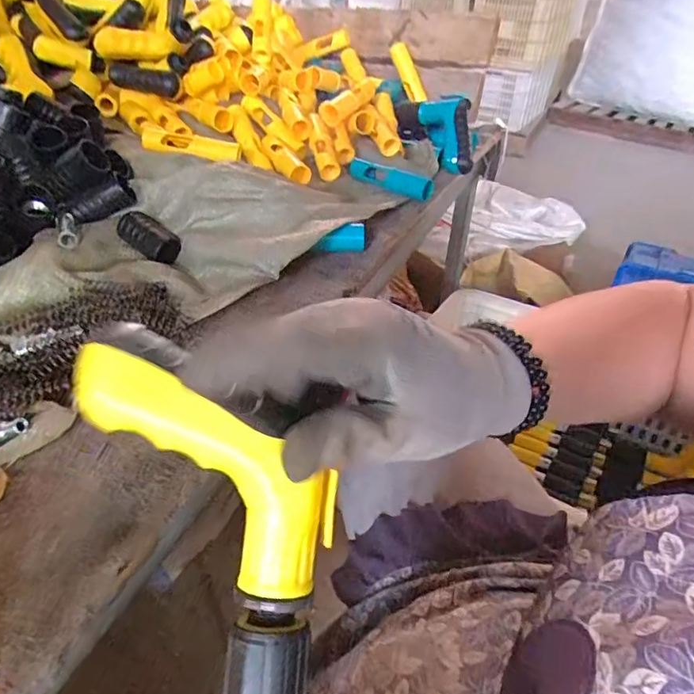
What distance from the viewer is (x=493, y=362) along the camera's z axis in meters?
0.25

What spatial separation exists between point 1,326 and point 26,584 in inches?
10.03

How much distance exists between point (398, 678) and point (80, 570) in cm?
19.8

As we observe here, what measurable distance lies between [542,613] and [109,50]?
0.83m

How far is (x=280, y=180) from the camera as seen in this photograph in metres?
0.56

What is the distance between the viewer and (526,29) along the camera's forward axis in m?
2.09

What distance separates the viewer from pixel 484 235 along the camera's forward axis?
5.023ft

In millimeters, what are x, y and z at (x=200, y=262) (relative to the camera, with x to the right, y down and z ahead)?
(-155, -89, 516)

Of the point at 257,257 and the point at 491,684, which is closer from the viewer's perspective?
the point at 491,684

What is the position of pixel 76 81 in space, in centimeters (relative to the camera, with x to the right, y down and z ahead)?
(-36.4, -35.7, 66.0)

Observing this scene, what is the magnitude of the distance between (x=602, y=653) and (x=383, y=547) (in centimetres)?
31.6

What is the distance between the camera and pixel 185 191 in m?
0.55

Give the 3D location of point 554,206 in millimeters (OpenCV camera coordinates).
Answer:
(651, -440, 1534)

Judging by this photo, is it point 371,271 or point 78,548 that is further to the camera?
point 371,271

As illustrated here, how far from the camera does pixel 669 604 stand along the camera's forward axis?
0.18m

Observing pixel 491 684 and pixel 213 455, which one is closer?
pixel 213 455

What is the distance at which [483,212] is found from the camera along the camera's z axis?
5.351 feet

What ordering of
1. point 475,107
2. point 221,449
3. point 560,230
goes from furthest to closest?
1. point 560,230
2. point 475,107
3. point 221,449

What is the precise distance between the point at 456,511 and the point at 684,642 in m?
0.30

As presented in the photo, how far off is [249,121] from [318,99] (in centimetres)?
14.5

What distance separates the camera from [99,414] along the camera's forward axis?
19.0 centimetres

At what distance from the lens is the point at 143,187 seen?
0.54m

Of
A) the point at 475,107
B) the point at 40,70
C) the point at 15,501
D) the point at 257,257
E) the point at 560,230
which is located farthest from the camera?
the point at 560,230
